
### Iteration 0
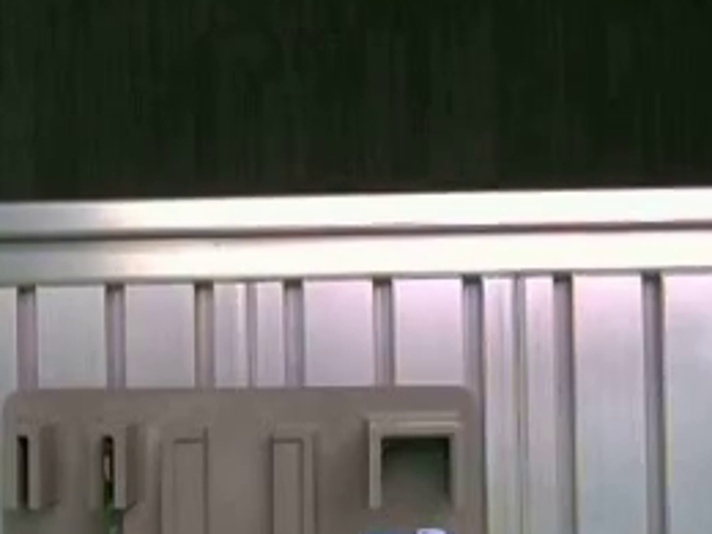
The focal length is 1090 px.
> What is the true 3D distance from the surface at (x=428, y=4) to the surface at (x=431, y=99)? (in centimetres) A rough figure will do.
approx. 12 cm
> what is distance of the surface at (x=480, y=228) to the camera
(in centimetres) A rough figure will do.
approx. 48 cm
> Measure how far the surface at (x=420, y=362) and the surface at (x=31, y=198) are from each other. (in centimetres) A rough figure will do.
approx. 94 cm
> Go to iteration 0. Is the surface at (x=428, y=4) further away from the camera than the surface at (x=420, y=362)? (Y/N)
Y
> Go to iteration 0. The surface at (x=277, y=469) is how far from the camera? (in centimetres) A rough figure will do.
approx. 46 cm

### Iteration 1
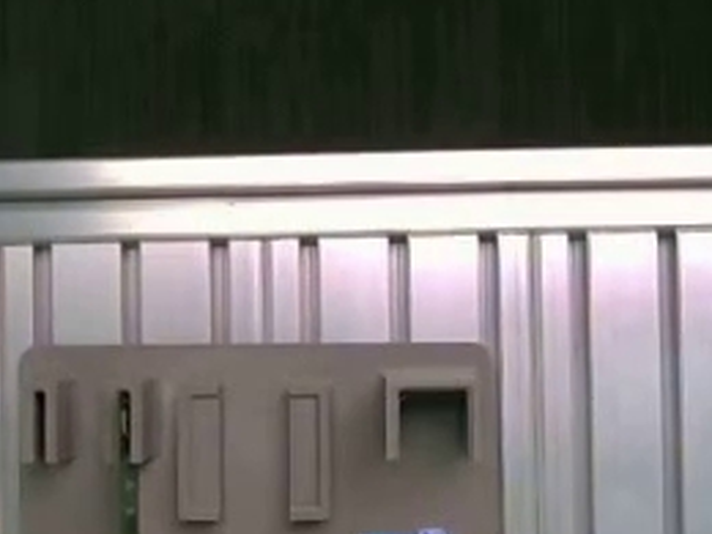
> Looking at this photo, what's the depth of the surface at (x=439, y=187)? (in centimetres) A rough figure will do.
approx. 48 cm
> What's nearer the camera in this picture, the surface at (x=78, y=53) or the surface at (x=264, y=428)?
the surface at (x=264, y=428)
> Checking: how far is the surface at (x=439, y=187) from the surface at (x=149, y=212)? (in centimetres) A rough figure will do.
approx. 13 cm

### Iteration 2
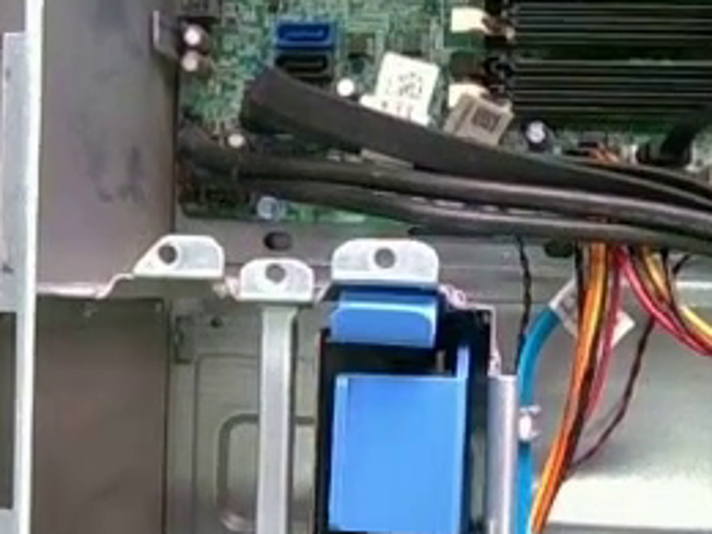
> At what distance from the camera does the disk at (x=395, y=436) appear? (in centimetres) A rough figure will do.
approx. 18 cm

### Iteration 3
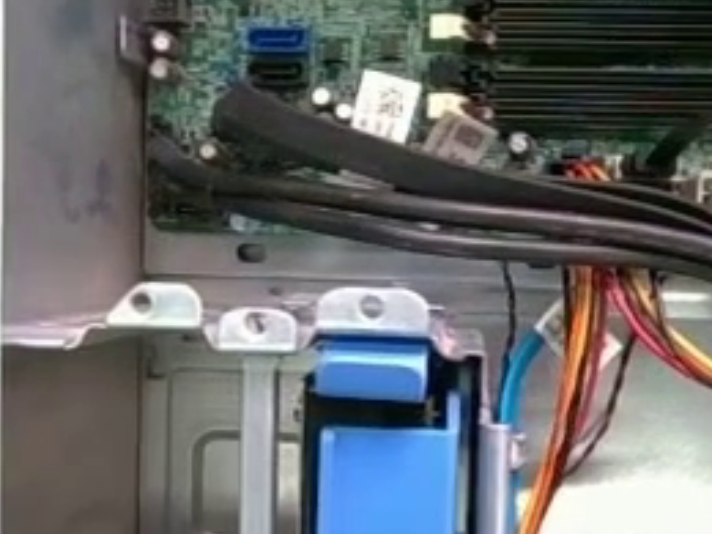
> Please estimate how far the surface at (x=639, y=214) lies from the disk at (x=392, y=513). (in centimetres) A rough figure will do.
approx. 11 cm
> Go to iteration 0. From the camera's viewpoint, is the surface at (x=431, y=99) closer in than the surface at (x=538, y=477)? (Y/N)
N
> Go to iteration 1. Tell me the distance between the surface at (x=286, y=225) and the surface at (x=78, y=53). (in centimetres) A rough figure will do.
approx. 93 cm
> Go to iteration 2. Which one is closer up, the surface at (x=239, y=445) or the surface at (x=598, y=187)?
the surface at (x=598, y=187)
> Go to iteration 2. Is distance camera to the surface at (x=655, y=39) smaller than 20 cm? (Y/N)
N
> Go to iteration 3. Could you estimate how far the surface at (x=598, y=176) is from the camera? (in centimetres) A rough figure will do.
approx. 27 cm
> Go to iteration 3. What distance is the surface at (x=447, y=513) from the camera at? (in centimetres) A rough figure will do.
approx. 17 cm
